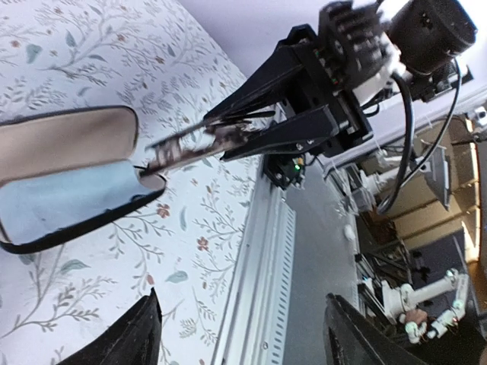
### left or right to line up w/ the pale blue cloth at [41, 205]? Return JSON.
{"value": "left"}

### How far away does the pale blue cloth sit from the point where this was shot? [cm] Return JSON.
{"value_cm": 15.1}

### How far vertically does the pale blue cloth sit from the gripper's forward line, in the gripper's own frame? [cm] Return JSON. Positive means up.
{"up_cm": 0.4}

